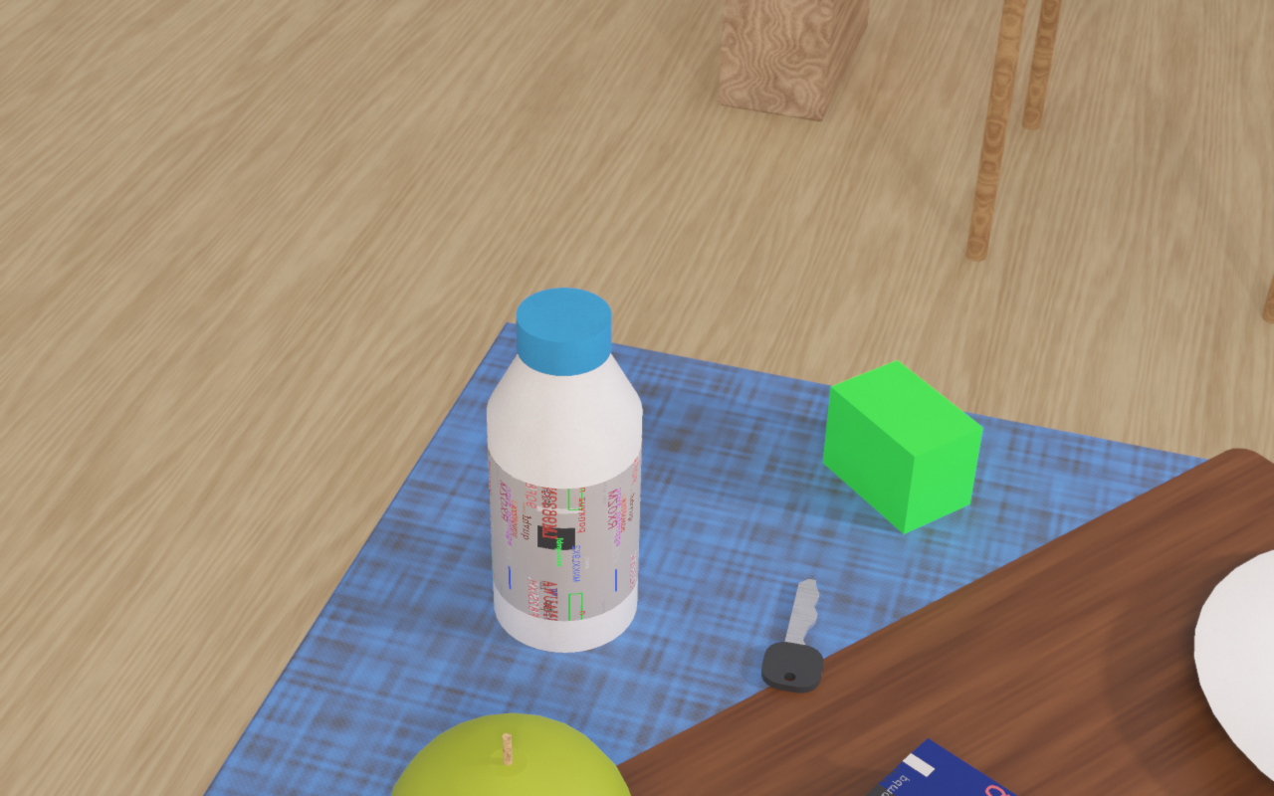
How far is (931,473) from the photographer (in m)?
0.67

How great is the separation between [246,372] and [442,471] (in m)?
1.53

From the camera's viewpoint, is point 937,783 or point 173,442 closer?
point 937,783

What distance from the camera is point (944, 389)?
218.9 cm

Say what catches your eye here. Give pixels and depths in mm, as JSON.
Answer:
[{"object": "block", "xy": [901, 446], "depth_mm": 665}, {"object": "key", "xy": [794, 648], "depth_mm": 630}]

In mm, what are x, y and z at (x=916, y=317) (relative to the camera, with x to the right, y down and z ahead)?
(350, -100, 2307)

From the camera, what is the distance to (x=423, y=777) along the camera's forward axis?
50.6 cm

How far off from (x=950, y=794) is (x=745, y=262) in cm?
186.1

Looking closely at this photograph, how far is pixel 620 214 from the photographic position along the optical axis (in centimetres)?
248.9

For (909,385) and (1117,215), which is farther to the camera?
(1117,215)

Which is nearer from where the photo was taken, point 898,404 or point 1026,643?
point 1026,643

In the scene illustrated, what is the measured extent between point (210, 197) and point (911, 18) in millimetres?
1183

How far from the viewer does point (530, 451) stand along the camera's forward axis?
58.0 cm

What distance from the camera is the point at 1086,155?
2.64 m

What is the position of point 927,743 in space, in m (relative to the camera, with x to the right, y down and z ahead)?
(0.091, 0.109, 0.580)

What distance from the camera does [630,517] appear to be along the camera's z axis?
611 mm

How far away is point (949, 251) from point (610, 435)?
6.256ft

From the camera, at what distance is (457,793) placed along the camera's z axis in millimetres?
497
